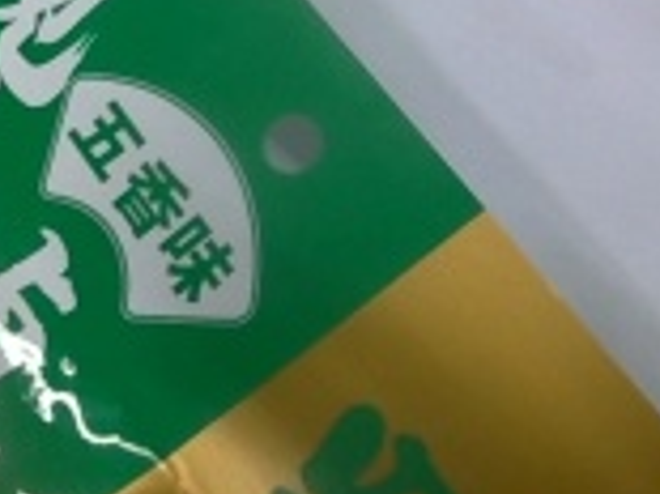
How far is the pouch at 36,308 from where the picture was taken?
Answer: around 4.8 in
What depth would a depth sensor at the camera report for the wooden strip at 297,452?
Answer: wooden strip not found
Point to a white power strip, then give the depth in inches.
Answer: not in view
